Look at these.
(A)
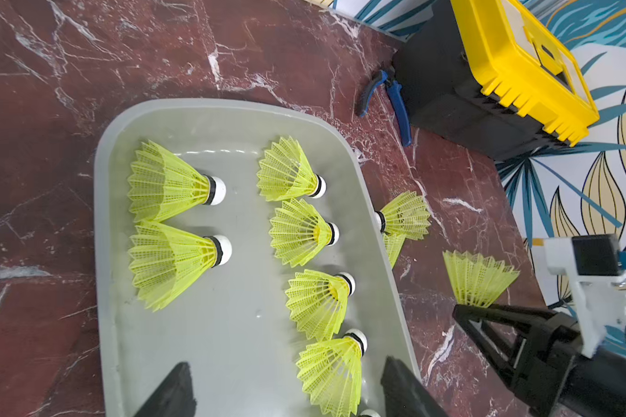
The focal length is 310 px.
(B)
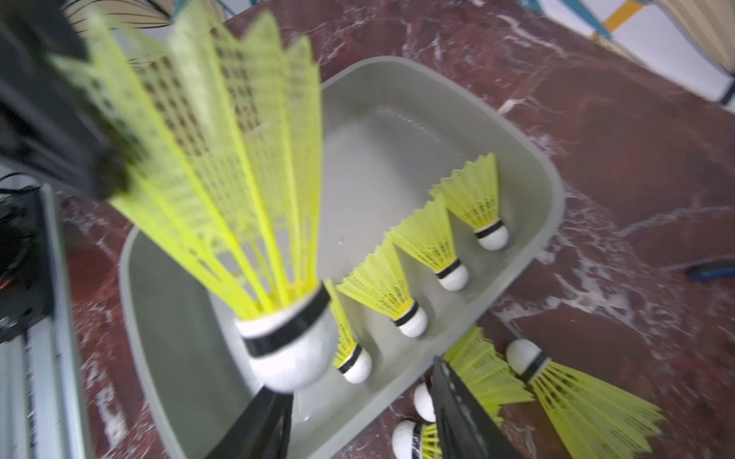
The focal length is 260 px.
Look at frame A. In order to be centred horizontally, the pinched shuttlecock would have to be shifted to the right.
